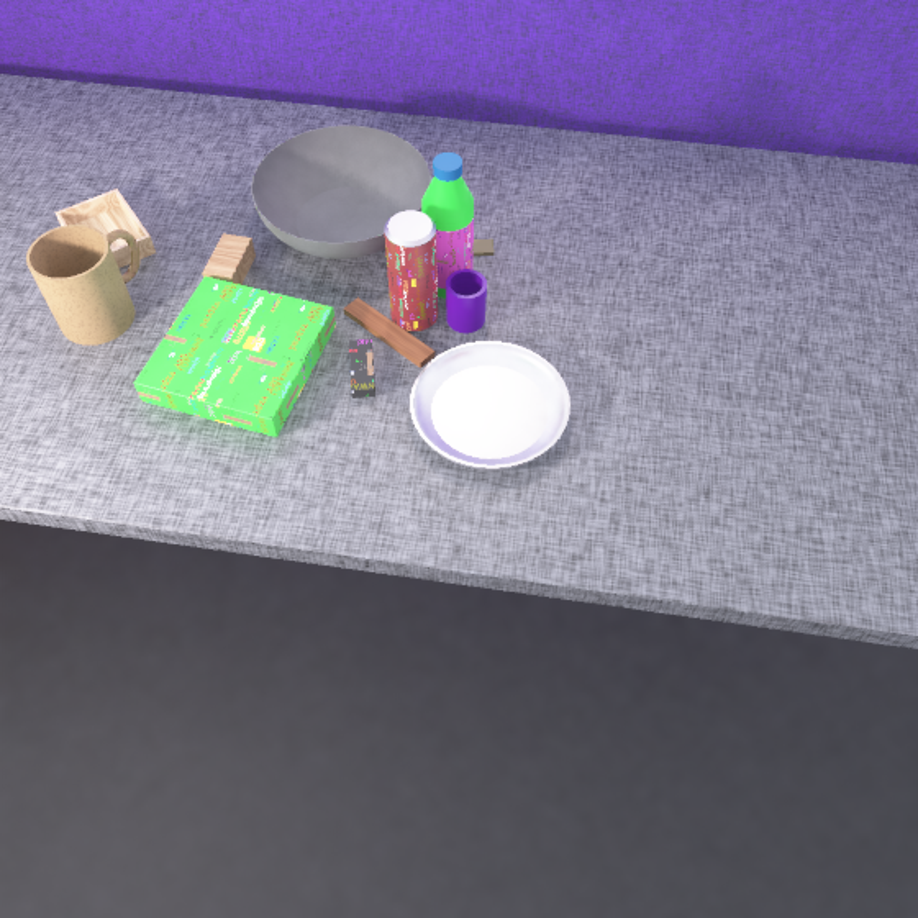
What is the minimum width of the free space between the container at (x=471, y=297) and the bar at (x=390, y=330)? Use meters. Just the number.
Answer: 0.042
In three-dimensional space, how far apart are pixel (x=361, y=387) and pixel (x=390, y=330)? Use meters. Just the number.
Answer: 0.090
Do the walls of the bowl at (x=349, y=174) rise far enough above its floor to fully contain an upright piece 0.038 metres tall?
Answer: Yes
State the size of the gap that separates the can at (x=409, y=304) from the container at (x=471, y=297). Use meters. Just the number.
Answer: 0.009
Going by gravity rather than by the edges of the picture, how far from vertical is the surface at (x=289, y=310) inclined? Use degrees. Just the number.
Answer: 90
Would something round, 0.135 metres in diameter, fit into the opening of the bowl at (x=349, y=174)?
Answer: Yes
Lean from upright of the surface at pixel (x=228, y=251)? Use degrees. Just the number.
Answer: 90
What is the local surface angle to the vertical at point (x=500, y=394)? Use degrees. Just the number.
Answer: 90
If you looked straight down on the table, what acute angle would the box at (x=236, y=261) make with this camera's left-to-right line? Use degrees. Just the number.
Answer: 78
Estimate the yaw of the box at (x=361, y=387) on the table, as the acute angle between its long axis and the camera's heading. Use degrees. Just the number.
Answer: 6
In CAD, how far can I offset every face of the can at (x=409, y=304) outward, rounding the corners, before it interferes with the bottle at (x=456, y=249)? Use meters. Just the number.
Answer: 0.014
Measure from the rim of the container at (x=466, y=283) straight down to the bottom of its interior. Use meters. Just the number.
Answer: 0.049
